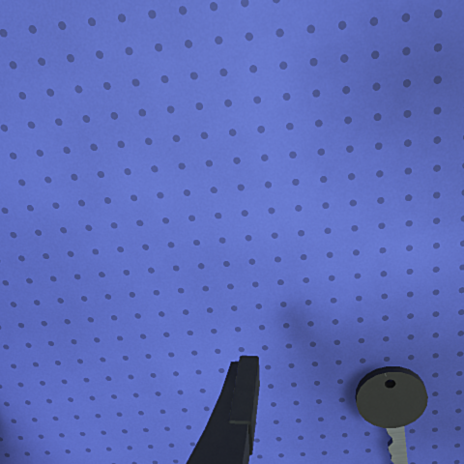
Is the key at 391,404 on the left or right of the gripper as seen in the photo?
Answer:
Right.
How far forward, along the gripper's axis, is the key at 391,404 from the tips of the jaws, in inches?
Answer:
1.4 inches.
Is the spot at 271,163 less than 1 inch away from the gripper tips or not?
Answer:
No.
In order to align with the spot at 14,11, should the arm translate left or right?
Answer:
Left.
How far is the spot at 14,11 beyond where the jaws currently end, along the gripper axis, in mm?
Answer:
44 millimetres.
